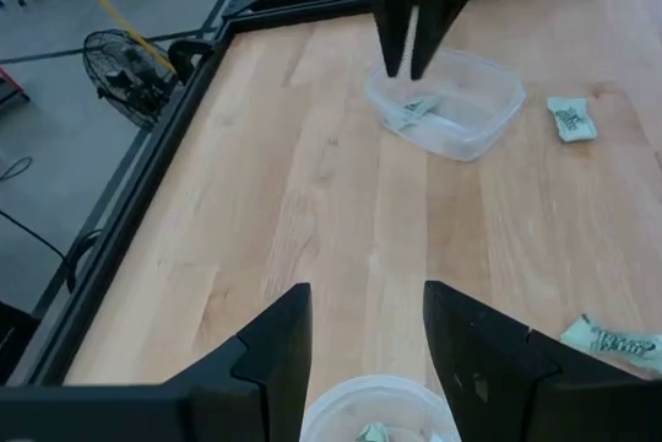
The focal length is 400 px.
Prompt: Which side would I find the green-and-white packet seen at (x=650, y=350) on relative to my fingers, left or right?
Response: Right.

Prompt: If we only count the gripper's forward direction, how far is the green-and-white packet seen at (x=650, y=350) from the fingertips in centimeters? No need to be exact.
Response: 10cm.

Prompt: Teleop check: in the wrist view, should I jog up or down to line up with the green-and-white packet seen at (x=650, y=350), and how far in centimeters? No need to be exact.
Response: Down: 10cm.

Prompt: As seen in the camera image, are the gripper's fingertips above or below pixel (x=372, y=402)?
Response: Above.

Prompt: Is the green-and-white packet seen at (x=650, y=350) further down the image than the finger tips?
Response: Yes.

